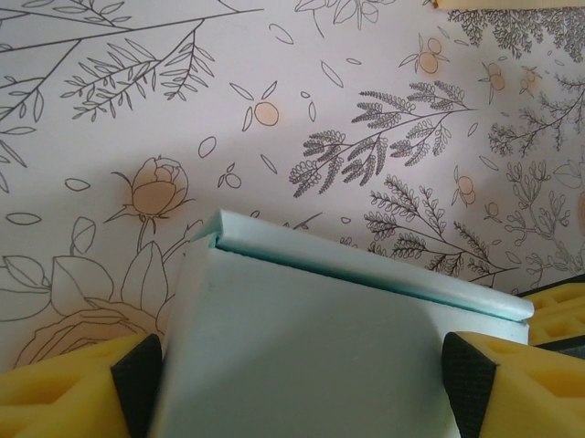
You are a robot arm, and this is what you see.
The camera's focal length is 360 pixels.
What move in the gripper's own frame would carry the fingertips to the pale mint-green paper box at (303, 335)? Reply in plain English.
0.0 cm to the right, 1.1 cm up and 0.6 cm back, relative to the hand.
